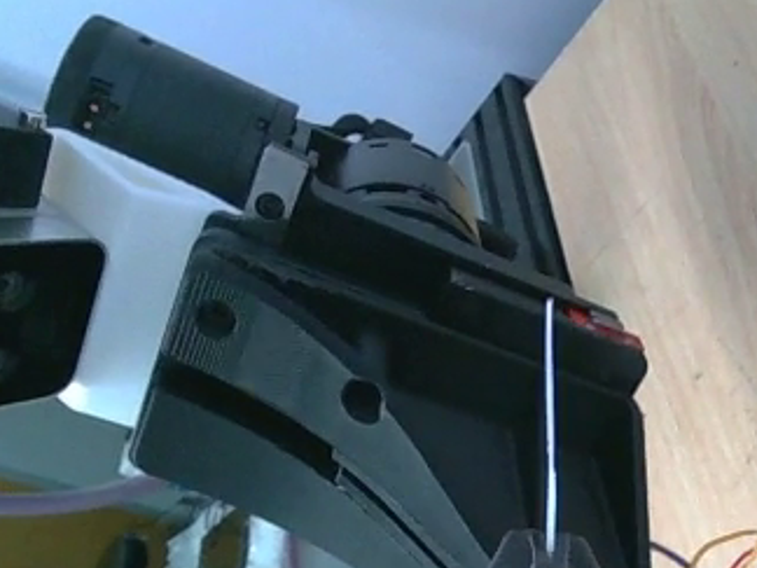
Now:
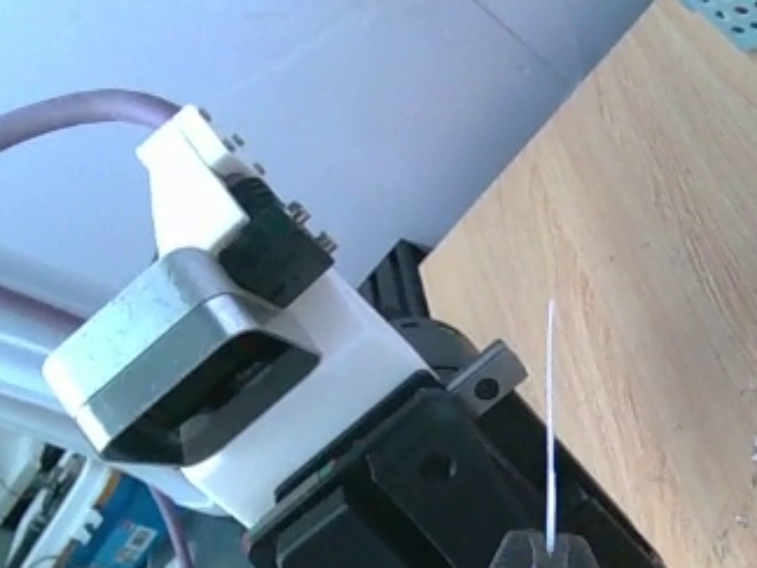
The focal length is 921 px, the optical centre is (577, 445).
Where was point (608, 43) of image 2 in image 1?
out of view
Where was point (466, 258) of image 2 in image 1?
[574, 83]
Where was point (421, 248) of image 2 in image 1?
[526, 81]
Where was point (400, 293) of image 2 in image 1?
[506, 129]
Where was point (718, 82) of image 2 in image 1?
out of view
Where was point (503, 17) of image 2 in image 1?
out of view
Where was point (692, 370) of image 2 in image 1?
out of view
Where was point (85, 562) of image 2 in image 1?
hidden
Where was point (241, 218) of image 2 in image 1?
moved
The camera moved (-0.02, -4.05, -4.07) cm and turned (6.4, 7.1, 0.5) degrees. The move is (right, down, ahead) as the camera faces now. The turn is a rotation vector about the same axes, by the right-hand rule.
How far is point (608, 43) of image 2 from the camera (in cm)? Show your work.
Same point in image 1: out of view, so can't triangulate
Depth ≈ 76.1 cm
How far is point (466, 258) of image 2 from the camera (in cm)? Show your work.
Same point in image 1: (574, 83)
Lens distortion: small
Corrected for the turn = (574, 83) rotated by (-6.4, -7.1, -0.5) degrees = (459, 195)
Disparity in y = 195 − 258 = -63 px
Pixels from centre = 195 − 445 = -250 px
Depth = (focal length × move down − pixels from centre × move ahead) / disparity = (921 × (-4.05) − (-250) × (-4.07)) / (-63) = (-3730.05 − 1017.5) / (-63) = -4747.55 / (-63) = 75.4 cm
